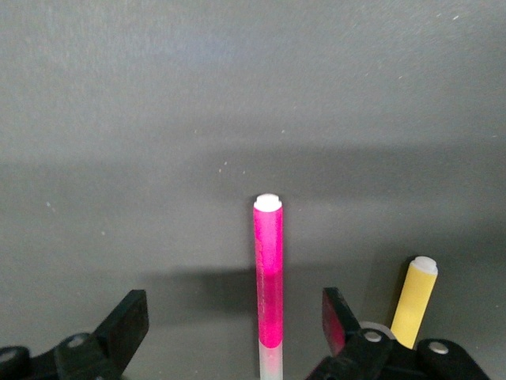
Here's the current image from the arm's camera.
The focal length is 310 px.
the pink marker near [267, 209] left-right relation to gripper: right
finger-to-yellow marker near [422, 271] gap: 4.3 inches
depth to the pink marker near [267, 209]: 6.5 inches
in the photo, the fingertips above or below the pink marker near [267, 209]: below
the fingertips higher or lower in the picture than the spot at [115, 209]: lower
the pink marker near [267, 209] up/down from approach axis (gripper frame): 2.1 inches up
